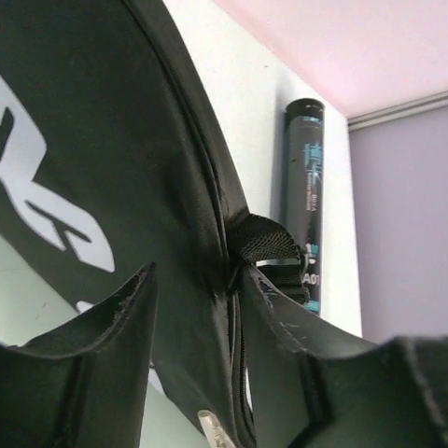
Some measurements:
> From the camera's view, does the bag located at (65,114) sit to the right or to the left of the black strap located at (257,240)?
left
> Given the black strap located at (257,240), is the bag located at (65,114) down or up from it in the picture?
up
